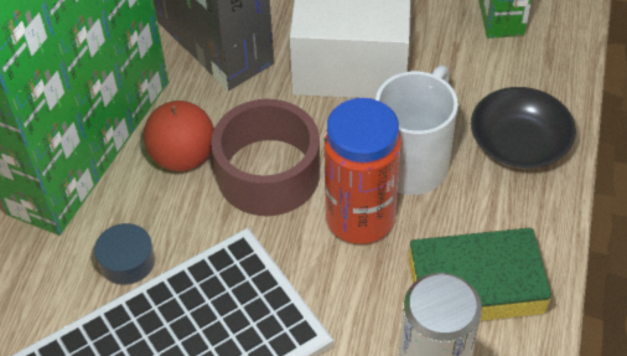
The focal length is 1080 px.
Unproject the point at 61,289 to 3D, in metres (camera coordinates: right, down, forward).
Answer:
(-0.208, 0.092, 0.891)

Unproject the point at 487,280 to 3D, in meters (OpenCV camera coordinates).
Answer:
(0.139, 0.082, 0.854)

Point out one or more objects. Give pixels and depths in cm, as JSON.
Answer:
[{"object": "sponge", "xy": [490, 268], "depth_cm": 86.0}, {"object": "mug", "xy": [418, 113], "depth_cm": 95.3}, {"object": "cylinder", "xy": [124, 253], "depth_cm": 88.4}]

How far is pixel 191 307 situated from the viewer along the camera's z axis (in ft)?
2.820

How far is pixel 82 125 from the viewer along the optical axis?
35.29 inches

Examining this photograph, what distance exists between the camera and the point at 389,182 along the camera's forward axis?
85.2 centimetres

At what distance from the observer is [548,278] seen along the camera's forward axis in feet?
2.914

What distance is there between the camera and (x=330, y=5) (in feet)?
3.196

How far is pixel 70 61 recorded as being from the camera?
0.845m

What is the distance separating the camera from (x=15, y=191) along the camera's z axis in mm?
893

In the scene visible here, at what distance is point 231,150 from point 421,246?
0.201 metres

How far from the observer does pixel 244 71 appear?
3.326 ft
